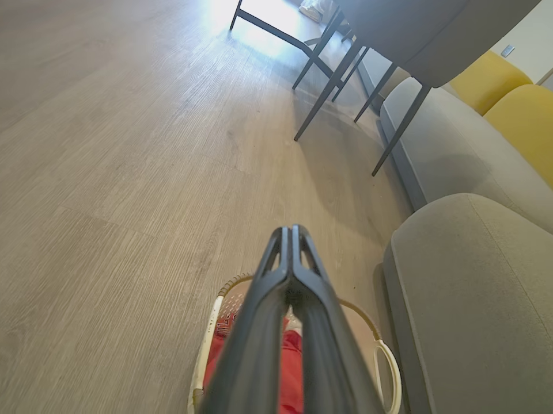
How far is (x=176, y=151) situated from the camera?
0.816 metres

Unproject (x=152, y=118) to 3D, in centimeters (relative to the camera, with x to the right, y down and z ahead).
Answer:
(-37.0, -26.7, 86.4)

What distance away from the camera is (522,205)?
30.89 inches

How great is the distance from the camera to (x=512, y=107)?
5.098ft

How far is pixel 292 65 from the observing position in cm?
170.9

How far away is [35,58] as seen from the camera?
2.703ft

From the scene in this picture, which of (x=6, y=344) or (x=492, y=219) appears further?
(x=492, y=219)

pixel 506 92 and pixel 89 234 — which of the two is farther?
pixel 506 92

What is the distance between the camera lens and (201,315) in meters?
0.541

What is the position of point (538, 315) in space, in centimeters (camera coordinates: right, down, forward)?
(41.4, 17.5, 41.0)

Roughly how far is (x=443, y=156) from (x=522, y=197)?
324mm

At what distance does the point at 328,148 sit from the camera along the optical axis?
1.206m

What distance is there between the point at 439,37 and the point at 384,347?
89.3 centimetres

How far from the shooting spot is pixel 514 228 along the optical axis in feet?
1.789

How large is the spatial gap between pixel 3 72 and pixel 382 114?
1.648m

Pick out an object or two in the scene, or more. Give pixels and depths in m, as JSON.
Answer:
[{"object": "floor", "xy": [102, 144], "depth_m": 0.725}]

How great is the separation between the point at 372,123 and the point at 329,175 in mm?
785

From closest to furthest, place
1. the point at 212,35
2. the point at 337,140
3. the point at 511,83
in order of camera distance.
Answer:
the point at 337,140
the point at 212,35
the point at 511,83
